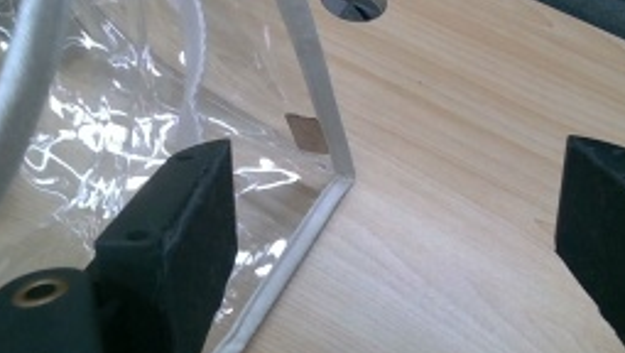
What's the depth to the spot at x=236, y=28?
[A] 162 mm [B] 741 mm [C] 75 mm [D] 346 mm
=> D
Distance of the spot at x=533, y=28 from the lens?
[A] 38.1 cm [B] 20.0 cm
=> A
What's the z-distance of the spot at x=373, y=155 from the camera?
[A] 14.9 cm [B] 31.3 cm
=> B
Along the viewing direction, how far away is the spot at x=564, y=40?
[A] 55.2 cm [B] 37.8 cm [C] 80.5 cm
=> B
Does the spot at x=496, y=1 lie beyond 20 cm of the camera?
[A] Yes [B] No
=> A
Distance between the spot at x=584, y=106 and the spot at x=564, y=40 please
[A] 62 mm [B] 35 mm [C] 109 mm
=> A
